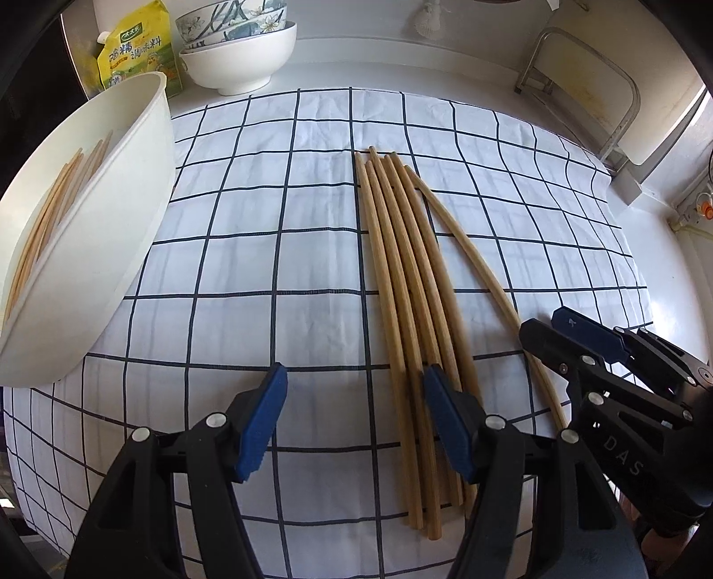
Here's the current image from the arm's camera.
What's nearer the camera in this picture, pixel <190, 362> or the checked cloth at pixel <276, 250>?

Pixel <190, 362>.

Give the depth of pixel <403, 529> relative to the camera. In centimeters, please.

9.8 cm.

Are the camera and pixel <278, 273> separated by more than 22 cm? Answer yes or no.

No.

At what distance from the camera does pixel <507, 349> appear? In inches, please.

5.4 in.

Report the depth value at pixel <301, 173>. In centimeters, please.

17.4 cm.

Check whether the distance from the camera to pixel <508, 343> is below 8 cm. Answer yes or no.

No.

